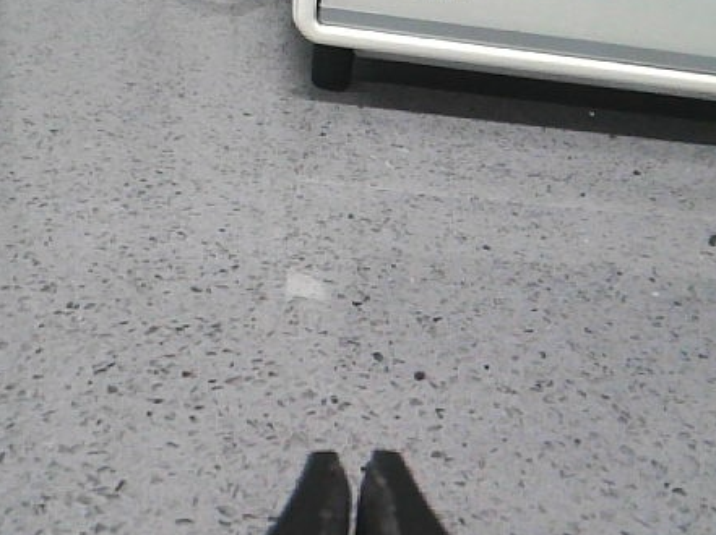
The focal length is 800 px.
Query: Which one is closer to the lens, pixel (213, 114) or pixel (52, 187), in this image?
1: pixel (52, 187) 2: pixel (213, 114)
Result: 1
Query: Find the distance between pixel (513, 313) and the camera.
1: 23 centimeters 2: 4 centimeters 3: 8 centimeters 4: 13 centimeters
Result: 1
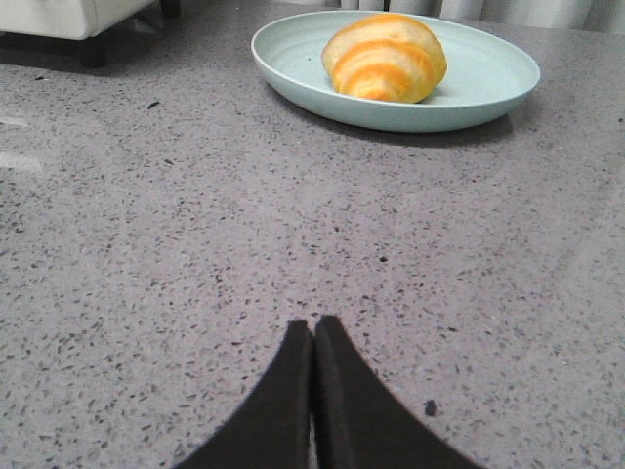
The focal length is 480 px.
Query: Which one is closer to the lens, pixel (388, 255) or pixel (111, 293), in this image?
1: pixel (111, 293) 2: pixel (388, 255)
Result: 1
Query: Find the distance between pixel (447, 329) and the camera.
1: 18 centimeters 2: 9 centimeters
Result: 1
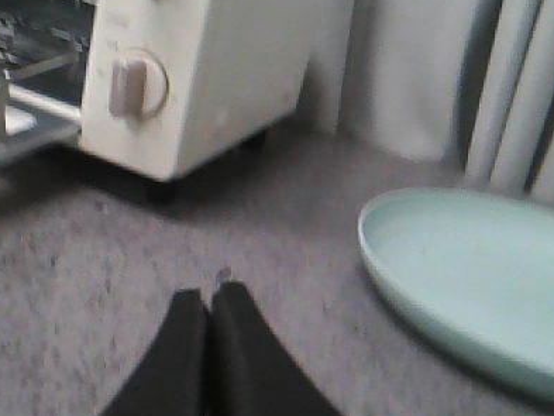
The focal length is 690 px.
Query: Which one is closer to the lens, pixel (106, 23) or pixel (374, 409), in this image?
1: pixel (106, 23) 2: pixel (374, 409)
Result: 2
Query: Find the distance between pixel (248, 251) and the camera.
1: 19 centimeters 2: 37 centimeters 3: 10 centimeters 4: 72 centimeters
Result: 2
